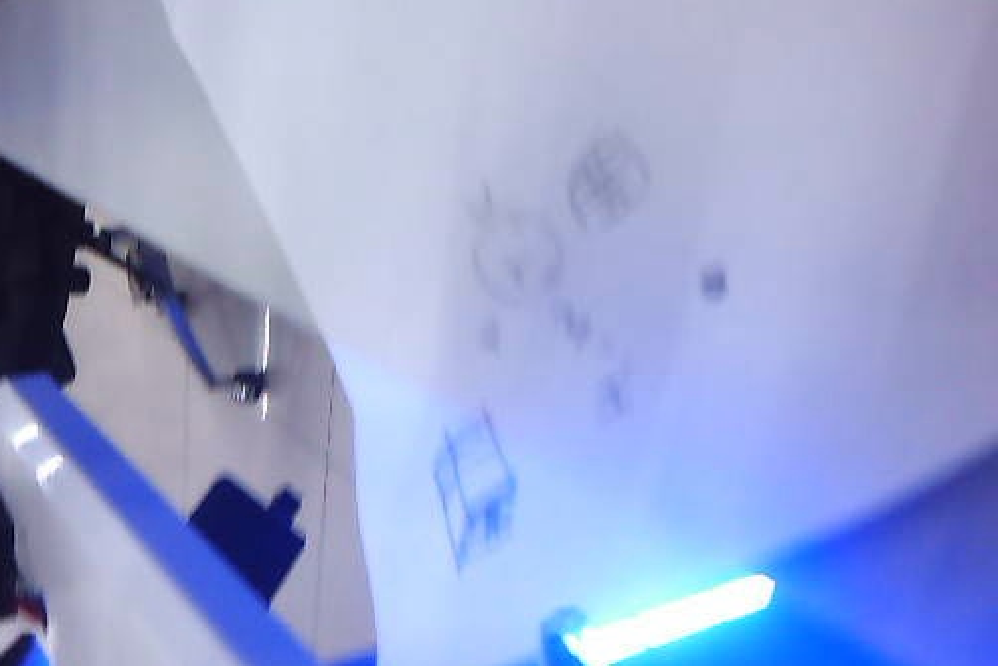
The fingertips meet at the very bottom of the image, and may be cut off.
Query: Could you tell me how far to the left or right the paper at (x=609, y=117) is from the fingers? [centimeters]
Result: right 4.1 cm
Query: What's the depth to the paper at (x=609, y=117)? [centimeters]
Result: 12.9 cm
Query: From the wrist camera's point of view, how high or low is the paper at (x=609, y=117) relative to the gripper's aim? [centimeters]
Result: up 3.6 cm
